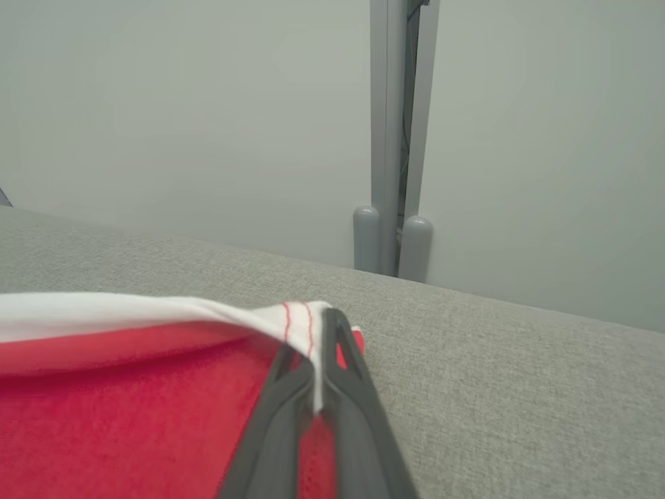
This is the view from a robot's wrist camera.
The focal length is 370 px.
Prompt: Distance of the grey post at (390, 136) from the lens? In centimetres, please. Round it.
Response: 48

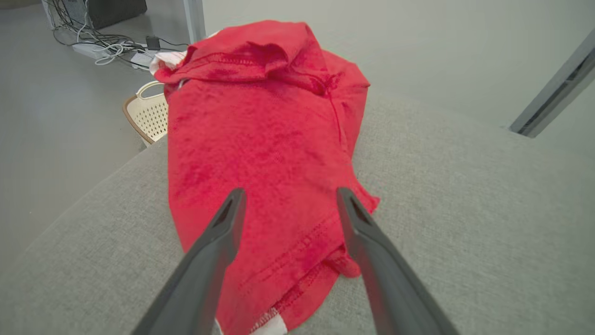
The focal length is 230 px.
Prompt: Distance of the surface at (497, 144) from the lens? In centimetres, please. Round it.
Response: 27

